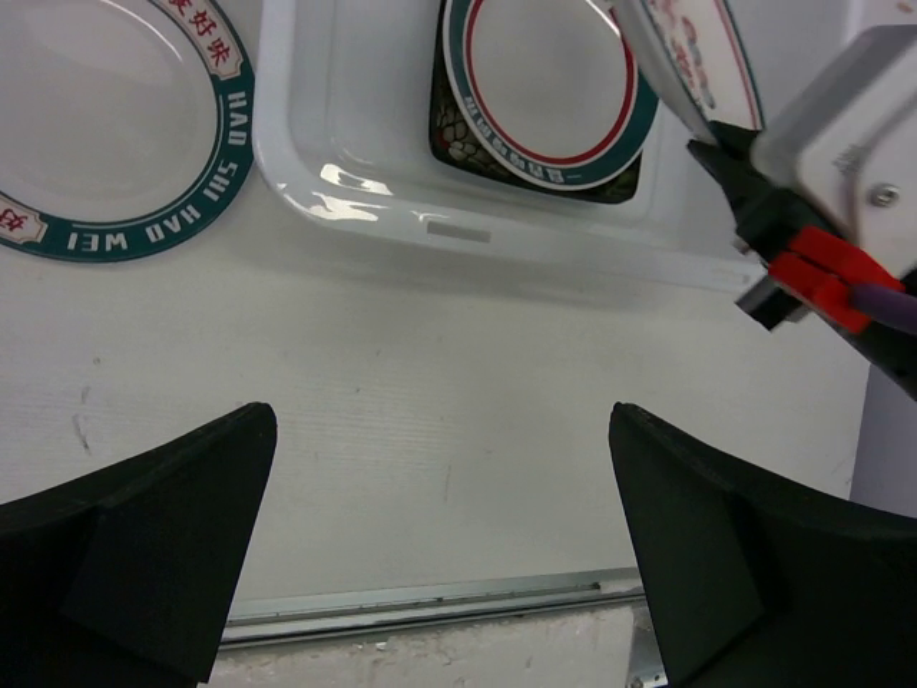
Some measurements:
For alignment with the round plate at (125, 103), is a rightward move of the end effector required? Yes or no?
No
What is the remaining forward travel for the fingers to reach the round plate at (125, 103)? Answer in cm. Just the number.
25.5
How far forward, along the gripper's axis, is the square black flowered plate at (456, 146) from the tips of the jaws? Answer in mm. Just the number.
290
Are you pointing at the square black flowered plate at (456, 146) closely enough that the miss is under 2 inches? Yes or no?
No
